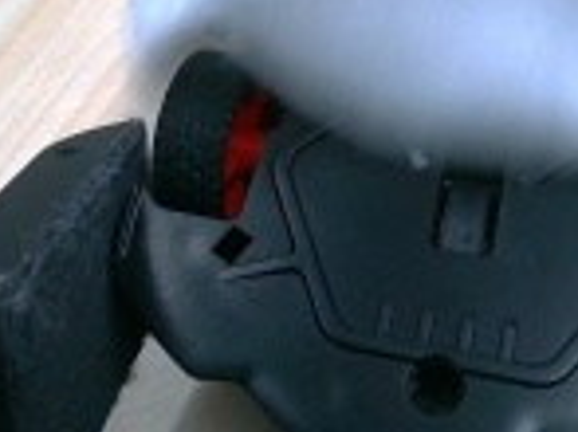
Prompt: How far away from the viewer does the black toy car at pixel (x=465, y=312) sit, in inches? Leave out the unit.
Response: 3.0

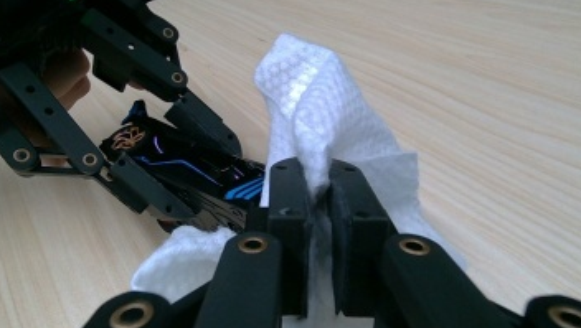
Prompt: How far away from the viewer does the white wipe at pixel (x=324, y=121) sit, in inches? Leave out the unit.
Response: 4.3

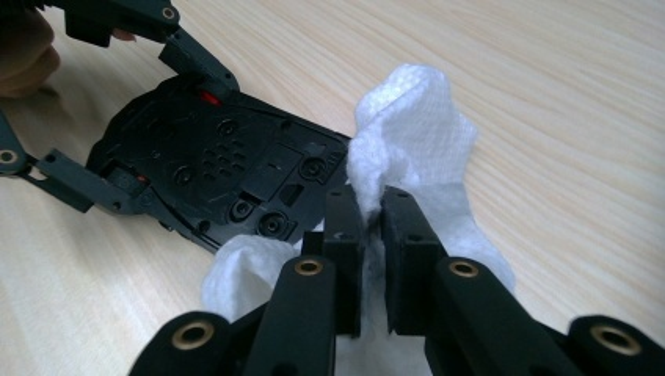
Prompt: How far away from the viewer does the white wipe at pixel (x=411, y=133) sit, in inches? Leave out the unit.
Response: 5.0

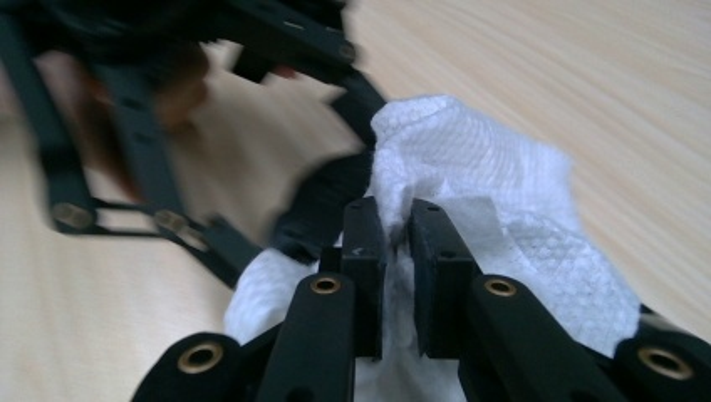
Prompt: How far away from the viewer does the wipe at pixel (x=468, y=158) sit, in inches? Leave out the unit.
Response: 4.9

